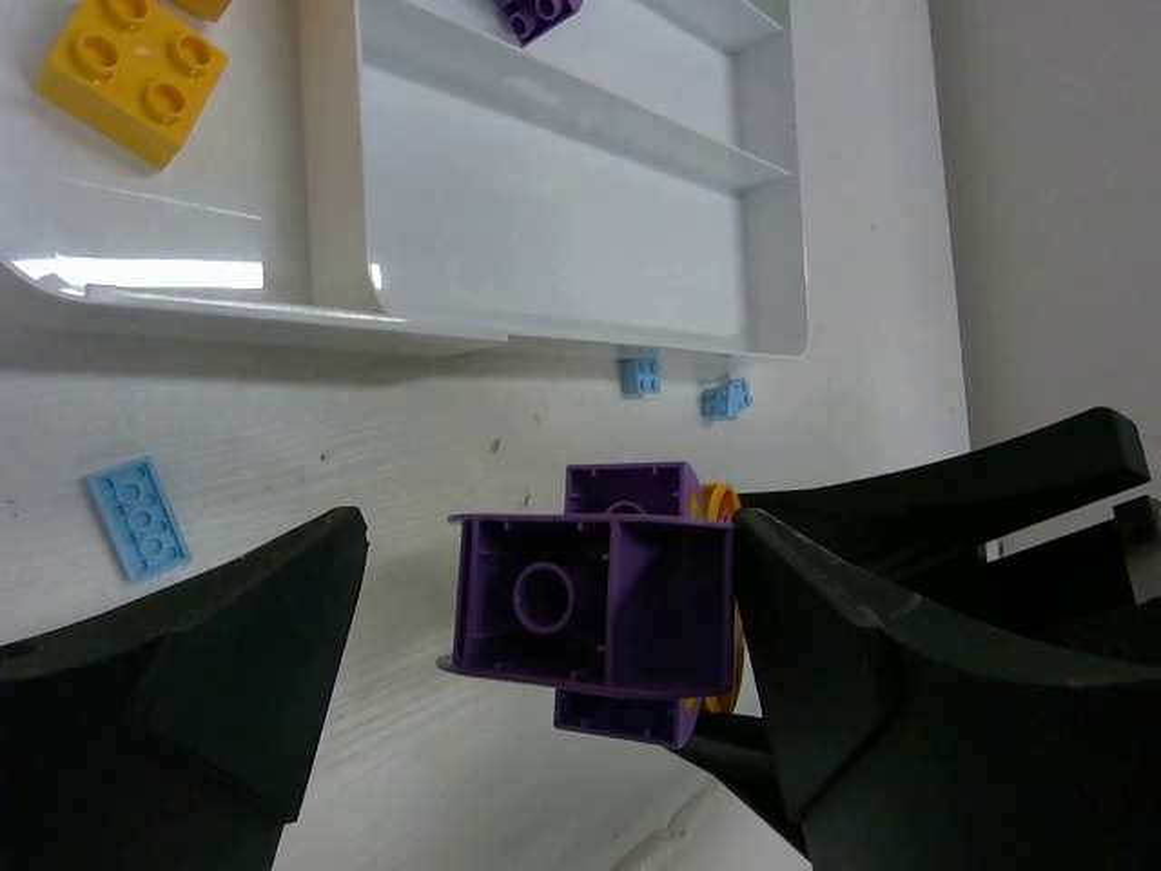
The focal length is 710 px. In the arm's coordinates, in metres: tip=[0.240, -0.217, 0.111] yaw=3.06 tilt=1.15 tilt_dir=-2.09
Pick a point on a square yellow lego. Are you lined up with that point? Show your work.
Square yellow lego: pixel (131, 68)
Going straight down, the gripper lands at: (556, 522)
Gap right in the picture ≈ -0.067 m
Gap up in the picture ≈ 0.114 m
Picture right, in the arm's axes = (cos(yaw), sin(yaw)) = (cos(3.06), sin(3.06)) = (-0.997, 0.082)
Picture up, in the arm's axes = (-sin(yaw), cos(yaw)) = (-0.082, -0.997)
Move = gap right * picture right + gap up * picture up = -0.067 * (-0.997, 0.082) + 0.114 * (-0.082, -0.997) = (0.057, -0.119) m
New position = tip + move = (0.240, -0.217) + (0.057, -0.119) = (0.297, -0.336) m
Distance to move = sqrt(0.057^2 + (-0.119)^2) = 0.132 m
Lined up (within 0.02 m)? 0.132 >= 0.02, so no
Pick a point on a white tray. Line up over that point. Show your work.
White tray: pixel (191, 249)
Going straight down, the gripper lands at: (556, 522)
Gap right in the picture ≈ -0.047 m
Gap up in the picture ≈ 0.078 m
Picture right, in the arm's axes = (cos(yaw), sin(yaw)) = (cos(3.06), sin(3.06)) = (-0.997, 0.082)
Picture up, in the arm's axes = (-sin(yaw), cos(yaw)) = (-0.082, -0.997)
Move = gap right * picture right + gap up * picture up = -0.047 * (-0.997, 0.082) + 0.078 * (-0.082, -0.997) = (0.040, -0.082) m
New position = tip + move = (0.240, -0.217) + (0.040, -0.082) = (0.280, -0.299) m
Distance to move = sqrt(0.040^2 + (-0.082)^2) = 0.091 m
Lined up before the move (within 0.02 m)? 0.091 >= 0.02, so no
